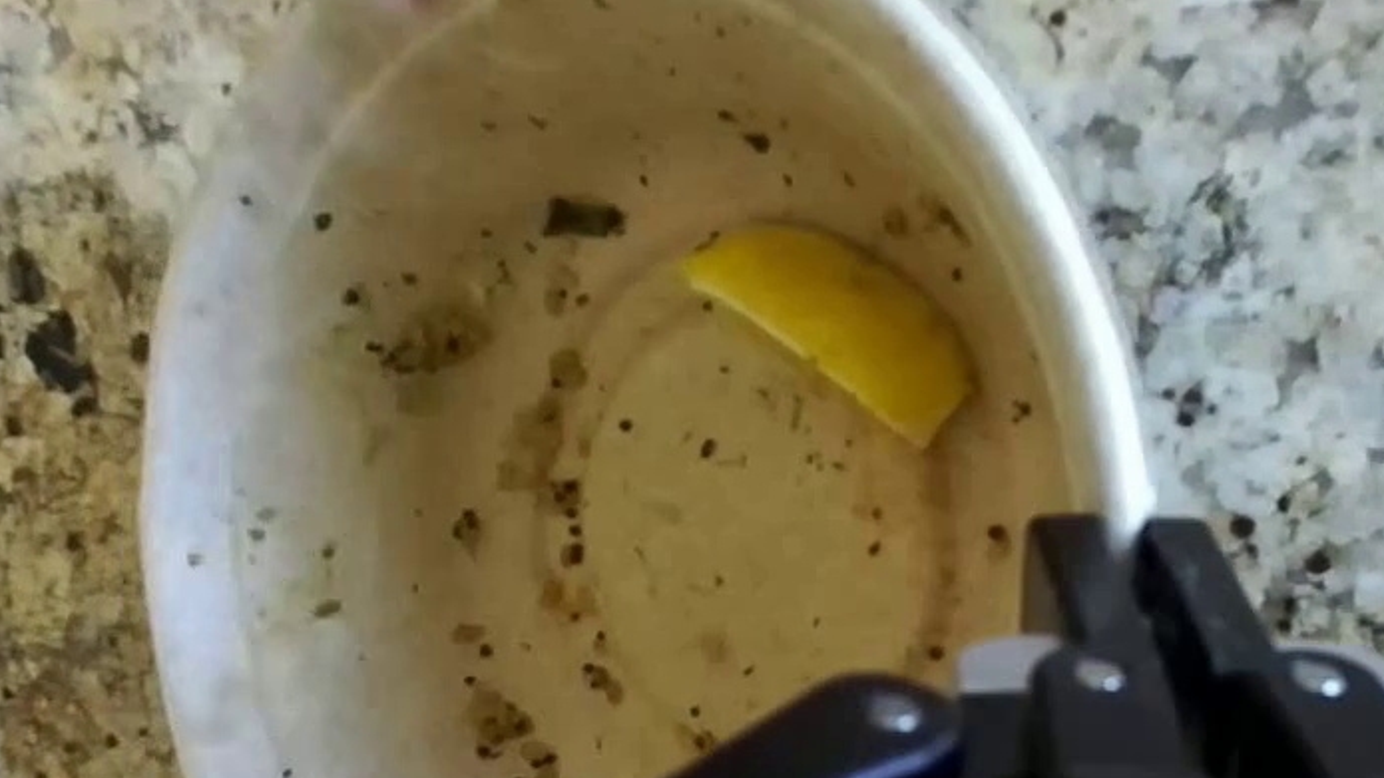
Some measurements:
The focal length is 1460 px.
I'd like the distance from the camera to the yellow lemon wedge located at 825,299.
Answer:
I'd say 25.6 centimetres.
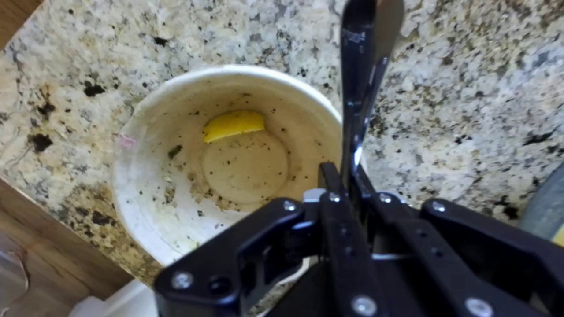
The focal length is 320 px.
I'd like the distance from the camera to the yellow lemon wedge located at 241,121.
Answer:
I'd say 28.3 centimetres.
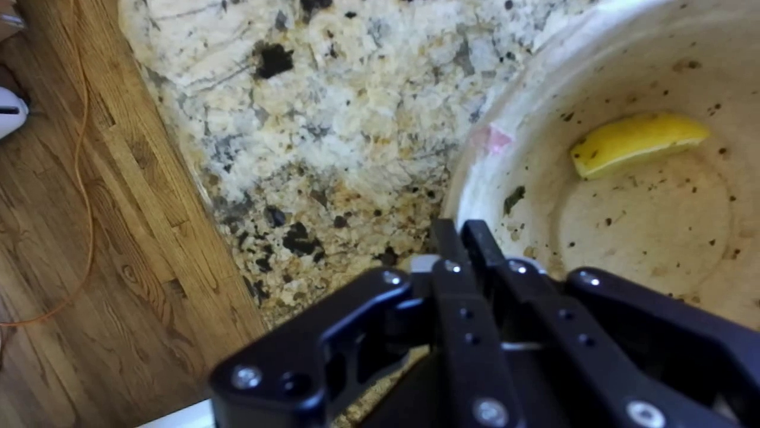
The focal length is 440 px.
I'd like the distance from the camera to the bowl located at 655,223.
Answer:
I'd say 21.8 centimetres.
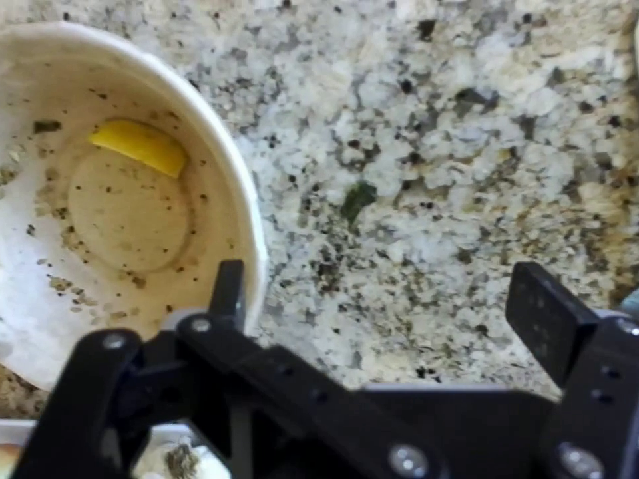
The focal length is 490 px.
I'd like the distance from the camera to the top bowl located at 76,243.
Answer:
I'd say 32.2 centimetres.
